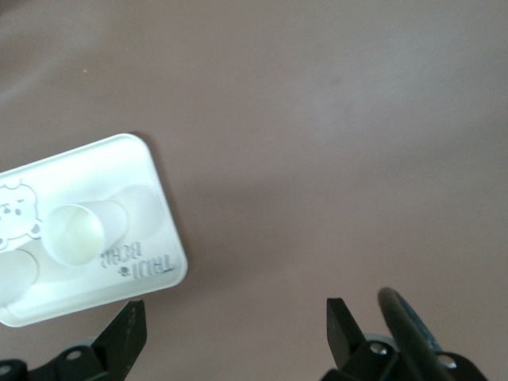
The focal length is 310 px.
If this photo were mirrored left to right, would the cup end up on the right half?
yes

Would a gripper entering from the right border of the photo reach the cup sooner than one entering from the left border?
no

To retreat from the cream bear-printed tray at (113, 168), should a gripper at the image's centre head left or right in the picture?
right

